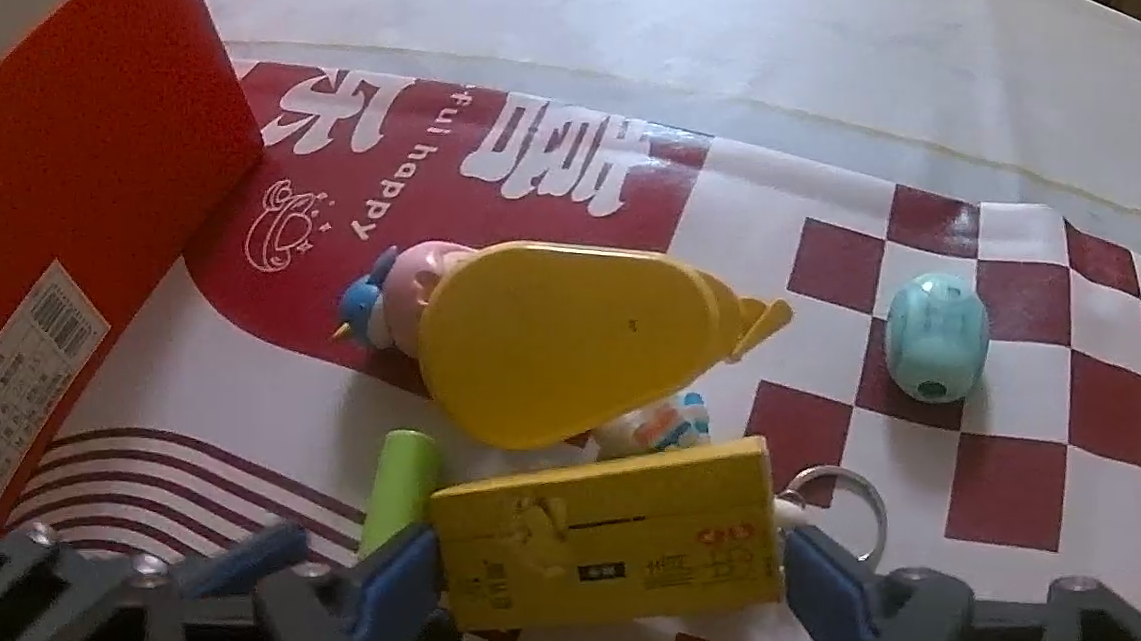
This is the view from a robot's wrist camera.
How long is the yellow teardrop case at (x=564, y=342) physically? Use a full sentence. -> The span of the yellow teardrop case at (x=564, y=342) along its longest direction is 7.2 cm.
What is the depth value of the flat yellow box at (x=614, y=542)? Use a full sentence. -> Seen from the camera, the flat yellow box at (x=614, y=542) lies at a depth of 14.4 cm.
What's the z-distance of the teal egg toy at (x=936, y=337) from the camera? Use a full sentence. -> Looking through the camera, the teal egg toy at (x=936, y=337) is about 18.9 cm away.
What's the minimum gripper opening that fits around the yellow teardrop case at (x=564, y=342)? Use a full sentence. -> Side to side, the width of the yellow teardrop case at (x=564, y=342) is about 4.1 cm.
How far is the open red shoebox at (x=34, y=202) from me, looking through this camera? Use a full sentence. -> The photo places the open red shoebox at (x=34, y=202) at a depth of 16.9 cm.
